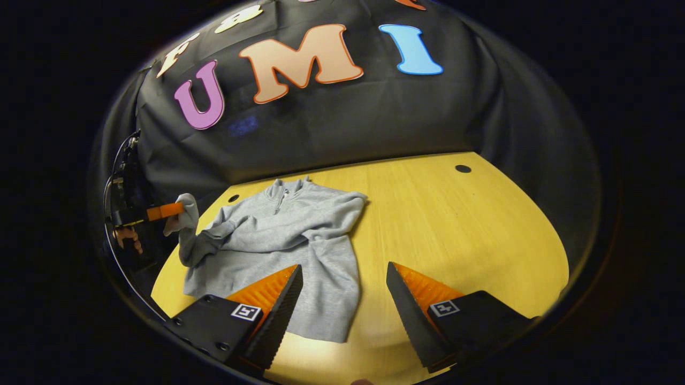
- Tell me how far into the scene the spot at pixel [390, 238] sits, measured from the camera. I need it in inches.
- 12.1 inches.
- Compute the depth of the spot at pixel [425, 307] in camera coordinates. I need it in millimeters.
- 70 millimeters.
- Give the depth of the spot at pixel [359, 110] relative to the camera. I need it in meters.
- 0.482 meters.
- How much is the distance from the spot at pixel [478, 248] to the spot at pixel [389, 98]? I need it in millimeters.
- 516 millimeters.
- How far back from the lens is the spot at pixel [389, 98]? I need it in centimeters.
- 44.7 centimeters.
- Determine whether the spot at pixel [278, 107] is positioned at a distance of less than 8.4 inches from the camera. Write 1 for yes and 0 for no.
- 0
